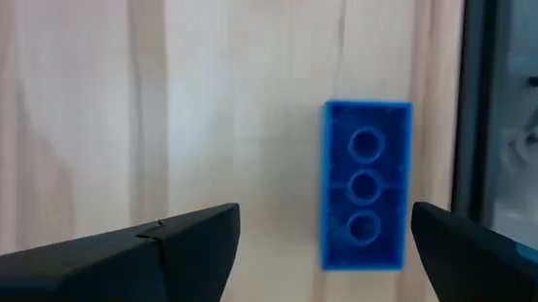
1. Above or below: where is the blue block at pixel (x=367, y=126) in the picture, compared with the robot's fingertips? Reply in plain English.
In the picture, the blue block at pixel (x=367, y=126) is above the robot's fingertips.
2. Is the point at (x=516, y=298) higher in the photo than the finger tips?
No.
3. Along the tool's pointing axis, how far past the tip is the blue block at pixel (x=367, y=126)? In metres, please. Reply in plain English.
Counting only the direction the gripper points, the blue block at pixel (x=367, y=126) is ahead of the jaw tips by 0.022 m.
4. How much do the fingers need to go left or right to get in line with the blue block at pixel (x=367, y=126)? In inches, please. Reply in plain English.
Laterally, the blue block at pixel (x=367, y=126) lies away from the gripper tips by 0.6 in right.
